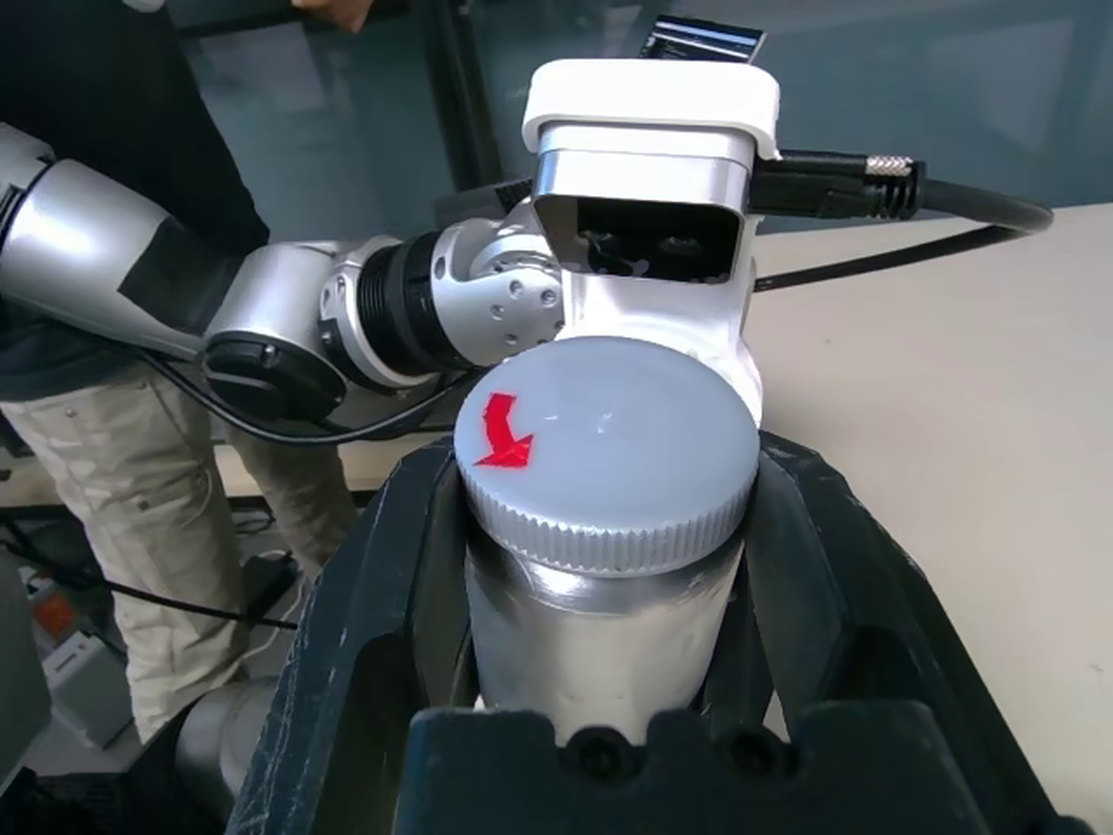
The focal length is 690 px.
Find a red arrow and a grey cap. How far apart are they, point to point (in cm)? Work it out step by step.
Red arrow: pixel (508, 451), depth ≈ 11.4 cm
Grey cap: pixel (609, 451), depth ≈ 11.4 cm
Difference in the image plane ≈ 1.7 cm
Depth difference = 11.4 - 11.4 = 0.0 cm
Total distance = √(difference in the image plane² + depth difference²) = √(1.7² + 0.0²) = 1.7 cm
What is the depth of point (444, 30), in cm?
114.1
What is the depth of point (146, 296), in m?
0.328
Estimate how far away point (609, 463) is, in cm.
11.1
